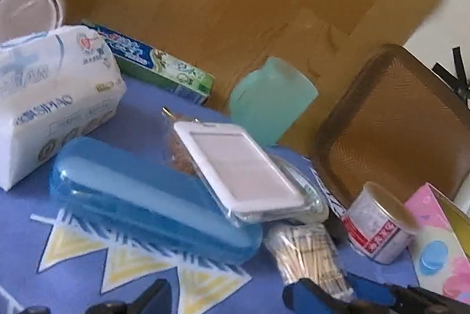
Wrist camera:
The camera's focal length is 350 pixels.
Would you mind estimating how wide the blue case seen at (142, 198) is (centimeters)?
~5.0 cm
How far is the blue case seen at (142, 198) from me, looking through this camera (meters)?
~0.195 m
